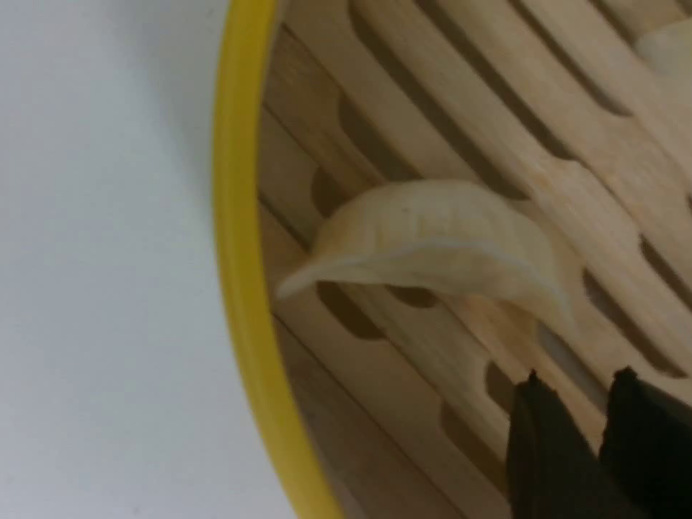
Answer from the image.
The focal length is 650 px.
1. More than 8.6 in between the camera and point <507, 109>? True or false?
false
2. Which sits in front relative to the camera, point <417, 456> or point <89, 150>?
point <417, 456>
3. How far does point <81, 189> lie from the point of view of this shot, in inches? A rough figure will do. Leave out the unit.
6
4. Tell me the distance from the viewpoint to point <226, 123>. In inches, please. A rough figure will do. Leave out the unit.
4
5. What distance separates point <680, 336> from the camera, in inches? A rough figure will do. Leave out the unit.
6
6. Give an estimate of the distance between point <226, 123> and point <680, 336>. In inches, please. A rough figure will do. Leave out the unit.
4
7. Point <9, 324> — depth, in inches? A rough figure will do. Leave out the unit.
6
